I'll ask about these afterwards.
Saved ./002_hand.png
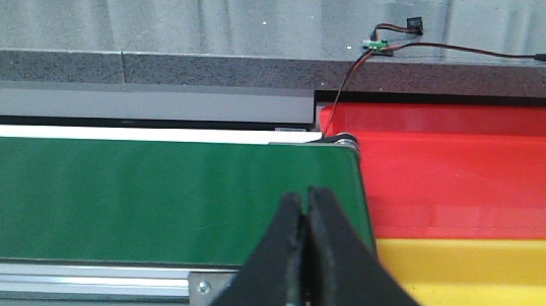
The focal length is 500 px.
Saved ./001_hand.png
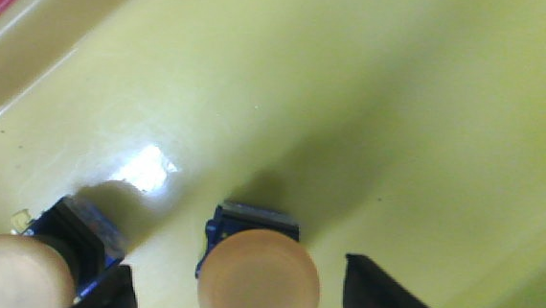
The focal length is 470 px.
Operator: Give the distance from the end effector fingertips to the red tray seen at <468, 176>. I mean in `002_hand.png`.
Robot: 43.7 centimeters
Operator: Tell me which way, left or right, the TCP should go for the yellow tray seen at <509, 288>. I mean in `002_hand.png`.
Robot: Right
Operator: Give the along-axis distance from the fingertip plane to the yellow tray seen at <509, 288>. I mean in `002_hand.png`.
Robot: 19.8 centimeters
